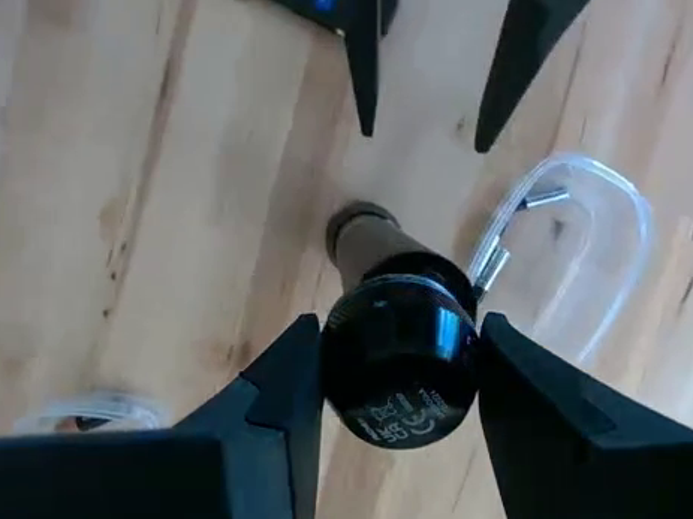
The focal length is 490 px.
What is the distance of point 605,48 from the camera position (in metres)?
0.329

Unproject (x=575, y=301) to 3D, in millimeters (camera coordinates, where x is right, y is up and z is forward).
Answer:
(171, -31, 355)

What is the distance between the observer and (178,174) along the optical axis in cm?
32.7

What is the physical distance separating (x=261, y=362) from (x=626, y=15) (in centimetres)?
37.1

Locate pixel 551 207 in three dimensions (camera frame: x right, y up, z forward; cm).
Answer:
(14.9, 3.8, 34.6)

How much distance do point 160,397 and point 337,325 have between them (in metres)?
0.285

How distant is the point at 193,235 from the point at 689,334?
0.376 m

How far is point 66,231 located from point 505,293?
1.003 ft

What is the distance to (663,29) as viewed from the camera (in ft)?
1.075

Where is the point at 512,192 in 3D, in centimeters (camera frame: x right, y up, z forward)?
(11.9, 4.8, 34.2)

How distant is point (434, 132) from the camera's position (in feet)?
1.099

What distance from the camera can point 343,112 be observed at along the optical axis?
32.9 cm

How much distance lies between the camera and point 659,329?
1.182 ft

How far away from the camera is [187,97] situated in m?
0.322

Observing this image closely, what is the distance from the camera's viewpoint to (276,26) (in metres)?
0.320

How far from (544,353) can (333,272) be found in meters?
0.261

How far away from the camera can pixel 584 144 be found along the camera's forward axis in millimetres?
341

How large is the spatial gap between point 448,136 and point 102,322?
0.882 ft
